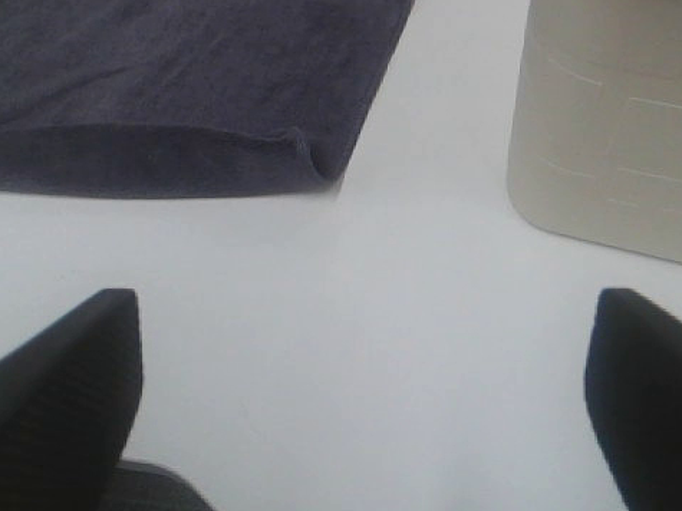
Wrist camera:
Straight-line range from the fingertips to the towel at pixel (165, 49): 17.1 in.
